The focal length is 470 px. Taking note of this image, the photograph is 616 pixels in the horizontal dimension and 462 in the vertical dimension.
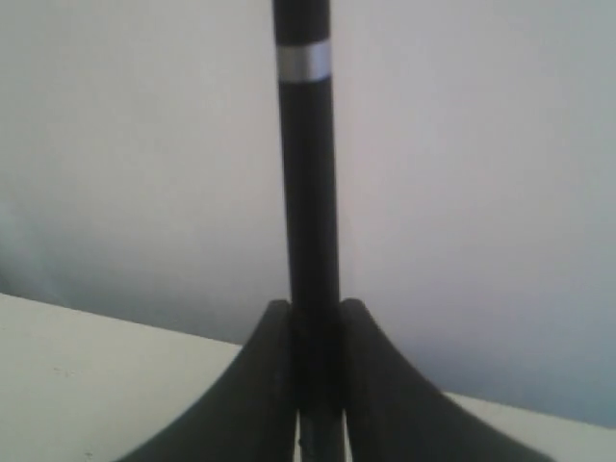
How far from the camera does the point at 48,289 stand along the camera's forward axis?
81.8 centimetres

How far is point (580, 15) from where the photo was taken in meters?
0.279

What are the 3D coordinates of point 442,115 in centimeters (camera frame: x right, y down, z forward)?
(9.7, -6.9, 34.3)

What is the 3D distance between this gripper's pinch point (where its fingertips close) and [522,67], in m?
0.263

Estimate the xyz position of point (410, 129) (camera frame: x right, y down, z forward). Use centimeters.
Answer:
(7.8, -6.2, 35.9)

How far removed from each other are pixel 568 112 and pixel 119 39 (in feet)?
1.255

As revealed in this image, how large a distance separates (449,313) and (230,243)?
242 mm

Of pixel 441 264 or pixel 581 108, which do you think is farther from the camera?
pixel 441 264

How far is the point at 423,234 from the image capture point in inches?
15.83

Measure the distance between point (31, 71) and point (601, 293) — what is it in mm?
597

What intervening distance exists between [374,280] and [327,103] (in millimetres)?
386

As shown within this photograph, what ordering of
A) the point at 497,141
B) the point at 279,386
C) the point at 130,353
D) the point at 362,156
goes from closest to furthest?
the point at 279,386, the point at 497,141, the point at 362,156, the point at 130,353

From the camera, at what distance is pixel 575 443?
0.319 m

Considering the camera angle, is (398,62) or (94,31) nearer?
(398,62)

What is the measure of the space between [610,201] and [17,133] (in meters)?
0.650

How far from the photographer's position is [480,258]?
1.280 ft

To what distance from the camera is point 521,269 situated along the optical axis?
1.244 ft

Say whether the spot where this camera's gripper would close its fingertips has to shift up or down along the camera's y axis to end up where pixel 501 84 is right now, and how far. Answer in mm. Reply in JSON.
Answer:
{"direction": "up", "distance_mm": 118}

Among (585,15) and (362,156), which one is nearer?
(585,15)

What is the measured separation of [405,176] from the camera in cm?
38.1

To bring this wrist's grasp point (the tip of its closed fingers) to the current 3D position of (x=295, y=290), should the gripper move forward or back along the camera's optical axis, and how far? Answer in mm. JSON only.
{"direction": "back", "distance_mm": 26}

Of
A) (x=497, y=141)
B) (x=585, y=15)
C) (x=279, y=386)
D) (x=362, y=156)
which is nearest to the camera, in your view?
(x=279, y=386)

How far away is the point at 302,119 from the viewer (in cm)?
8.1

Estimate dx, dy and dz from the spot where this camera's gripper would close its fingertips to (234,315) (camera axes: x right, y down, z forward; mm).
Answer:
(-93, 97, 477)

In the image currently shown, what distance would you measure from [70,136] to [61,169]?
7.0 cm

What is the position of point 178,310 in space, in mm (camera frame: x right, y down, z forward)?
(-177, 137, 657)

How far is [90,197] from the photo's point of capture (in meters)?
0.612
